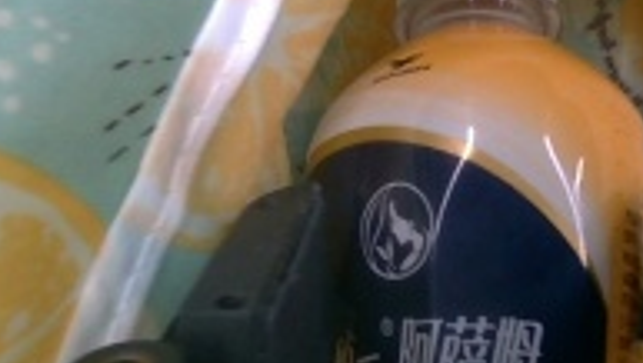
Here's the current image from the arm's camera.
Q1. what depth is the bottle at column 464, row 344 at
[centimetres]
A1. Approximately 8.3 cm.

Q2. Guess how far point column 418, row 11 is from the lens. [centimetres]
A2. Estimated at 13.8 cm.

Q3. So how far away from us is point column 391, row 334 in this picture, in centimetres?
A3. Around 8.6 cm.

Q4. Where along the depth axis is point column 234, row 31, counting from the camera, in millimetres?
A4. Close to 110 mm.

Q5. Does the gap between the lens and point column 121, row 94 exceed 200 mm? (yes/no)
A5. No

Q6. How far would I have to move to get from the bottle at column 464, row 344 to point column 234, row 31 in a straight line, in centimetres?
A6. I'd say 5.8 cm.

